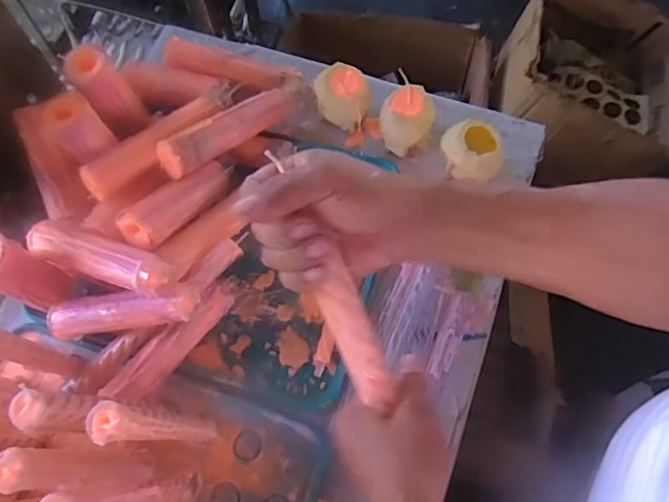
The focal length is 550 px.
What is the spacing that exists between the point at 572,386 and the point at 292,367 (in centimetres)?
86.5

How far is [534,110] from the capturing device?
1.022 meters

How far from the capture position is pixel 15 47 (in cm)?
66.1

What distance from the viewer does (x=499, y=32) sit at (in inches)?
67.63

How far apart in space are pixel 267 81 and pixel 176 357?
41.3 cm

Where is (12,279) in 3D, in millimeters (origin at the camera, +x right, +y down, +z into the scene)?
(-359, 31, 614)

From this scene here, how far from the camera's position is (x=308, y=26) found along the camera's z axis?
47.42 inches

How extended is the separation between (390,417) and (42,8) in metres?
1.868

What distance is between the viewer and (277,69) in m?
0.808

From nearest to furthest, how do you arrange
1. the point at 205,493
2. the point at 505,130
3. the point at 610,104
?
the point at 205,493 < the point at 505,130 < the point at 610,104

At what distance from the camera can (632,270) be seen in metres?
0.366

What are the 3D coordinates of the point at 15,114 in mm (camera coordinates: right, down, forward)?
(-391, -168, 677)

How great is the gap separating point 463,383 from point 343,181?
41.1 cm

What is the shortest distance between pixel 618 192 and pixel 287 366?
0.452m

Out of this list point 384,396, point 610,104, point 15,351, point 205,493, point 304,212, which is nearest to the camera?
point 304,212

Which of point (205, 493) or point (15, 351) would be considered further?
point (205, 493)

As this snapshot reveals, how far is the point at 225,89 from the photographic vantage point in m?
0.797

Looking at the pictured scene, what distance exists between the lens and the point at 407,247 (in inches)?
14.98

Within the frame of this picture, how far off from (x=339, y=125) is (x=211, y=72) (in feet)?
0.681

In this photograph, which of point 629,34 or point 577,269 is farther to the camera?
point 629,34

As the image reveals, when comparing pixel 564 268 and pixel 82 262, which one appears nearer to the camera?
pixel 564 268

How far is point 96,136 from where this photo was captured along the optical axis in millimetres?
666

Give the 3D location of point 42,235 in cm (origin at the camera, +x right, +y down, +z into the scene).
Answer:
(-34.8, -1.8, 65.6)
